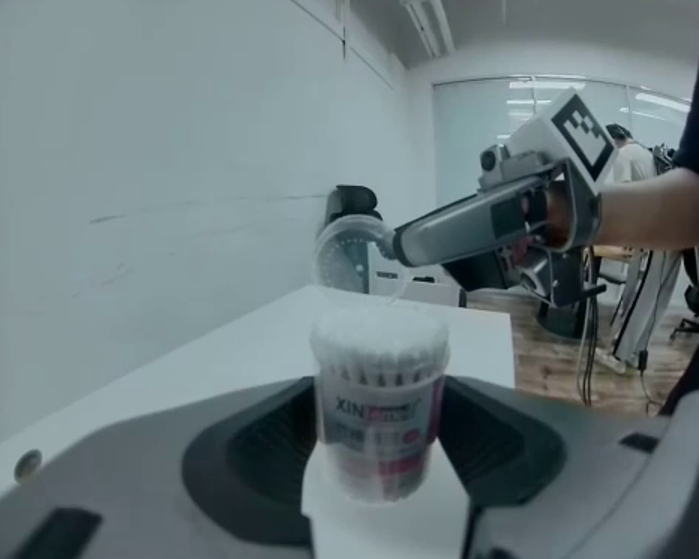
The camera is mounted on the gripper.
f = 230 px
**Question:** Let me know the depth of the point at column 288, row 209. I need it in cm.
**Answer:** approx. 98.5 cm

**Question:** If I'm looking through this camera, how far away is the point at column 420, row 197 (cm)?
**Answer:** approx. 244.6 cm

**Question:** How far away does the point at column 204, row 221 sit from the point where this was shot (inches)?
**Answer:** approx. 26.8 in

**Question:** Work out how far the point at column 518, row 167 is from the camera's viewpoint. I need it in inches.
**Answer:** approx. 5.0 in

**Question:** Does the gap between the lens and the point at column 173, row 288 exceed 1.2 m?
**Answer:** no

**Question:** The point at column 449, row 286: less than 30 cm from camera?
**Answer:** no

